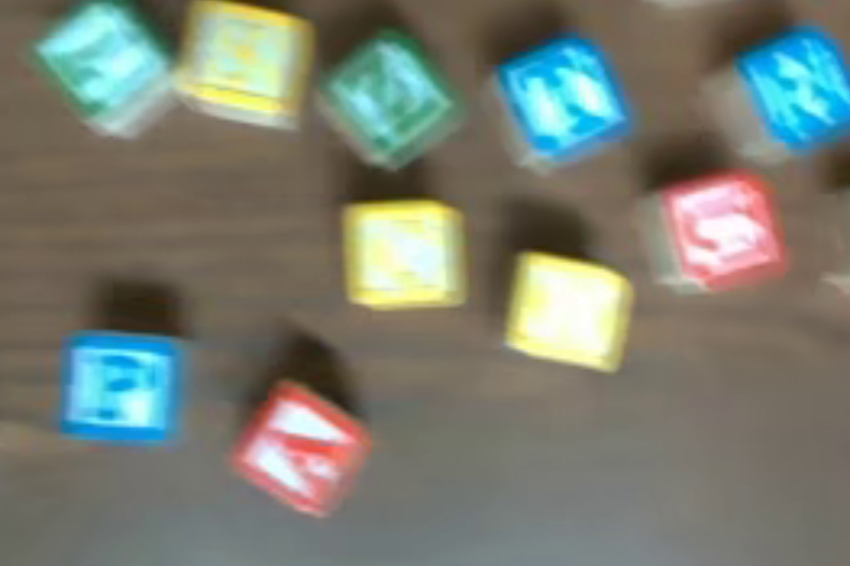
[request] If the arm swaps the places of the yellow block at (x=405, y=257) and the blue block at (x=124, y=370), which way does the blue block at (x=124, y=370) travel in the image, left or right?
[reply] right
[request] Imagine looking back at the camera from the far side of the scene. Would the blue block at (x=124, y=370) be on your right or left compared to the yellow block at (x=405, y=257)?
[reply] right
